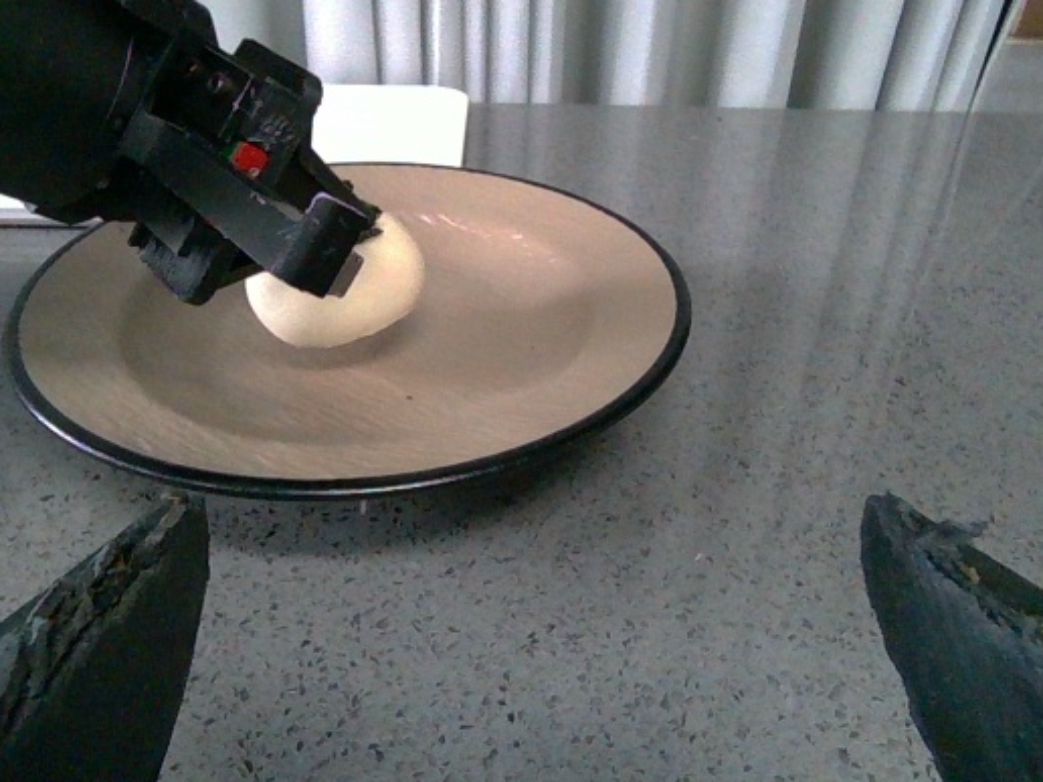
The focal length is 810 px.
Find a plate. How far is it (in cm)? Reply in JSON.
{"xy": [546, 326], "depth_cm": 30.1}
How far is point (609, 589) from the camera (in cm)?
22.0
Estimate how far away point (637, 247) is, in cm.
30.4
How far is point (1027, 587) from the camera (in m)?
0.081
